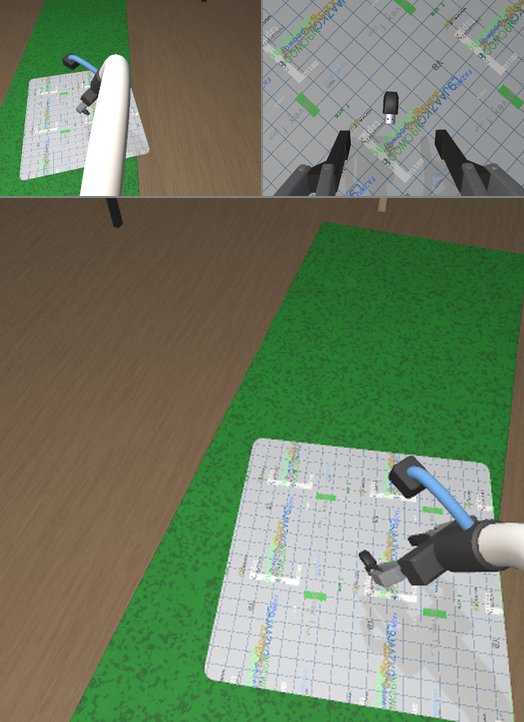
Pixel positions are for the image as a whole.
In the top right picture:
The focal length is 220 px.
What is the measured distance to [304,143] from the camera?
259 mm

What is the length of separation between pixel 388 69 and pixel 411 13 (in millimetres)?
78

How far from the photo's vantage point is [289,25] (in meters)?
0.278

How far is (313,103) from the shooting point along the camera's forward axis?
267 mm

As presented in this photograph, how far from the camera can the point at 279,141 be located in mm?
258

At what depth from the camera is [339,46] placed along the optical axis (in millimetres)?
279

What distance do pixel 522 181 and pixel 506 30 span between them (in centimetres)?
18.5

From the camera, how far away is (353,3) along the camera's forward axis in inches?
11.33

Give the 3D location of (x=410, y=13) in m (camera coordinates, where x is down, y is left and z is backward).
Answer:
(-0.107, -0.021, -0.291)

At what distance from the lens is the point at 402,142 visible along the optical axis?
0.877ft

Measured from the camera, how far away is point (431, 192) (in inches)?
10.30

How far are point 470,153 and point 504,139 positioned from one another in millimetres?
45

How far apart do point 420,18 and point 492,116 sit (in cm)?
15.1

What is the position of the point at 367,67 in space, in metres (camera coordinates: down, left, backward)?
(-0.038, 0.033, -0.277)
